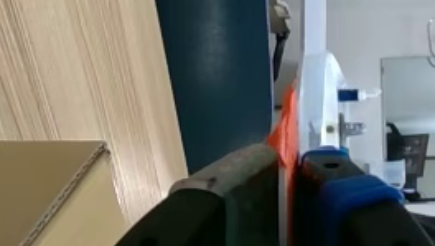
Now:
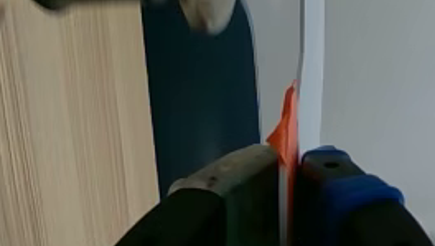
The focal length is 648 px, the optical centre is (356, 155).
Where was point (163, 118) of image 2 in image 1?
out of view
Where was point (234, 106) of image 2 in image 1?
out of view
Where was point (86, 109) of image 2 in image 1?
out of view
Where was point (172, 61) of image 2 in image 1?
out of view
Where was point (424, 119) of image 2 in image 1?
out of view
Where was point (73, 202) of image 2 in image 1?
out of view
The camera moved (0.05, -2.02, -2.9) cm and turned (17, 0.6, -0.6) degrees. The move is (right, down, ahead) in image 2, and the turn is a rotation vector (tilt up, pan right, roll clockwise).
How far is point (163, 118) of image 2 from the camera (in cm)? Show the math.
Match in image 1: out of view, so can't triangulate
Depth by eye ≈ 57.5 cm
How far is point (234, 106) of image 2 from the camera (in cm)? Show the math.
Match in image 1: out of view, so can't triangulate
Depth by eye ≈ 62.2 cm
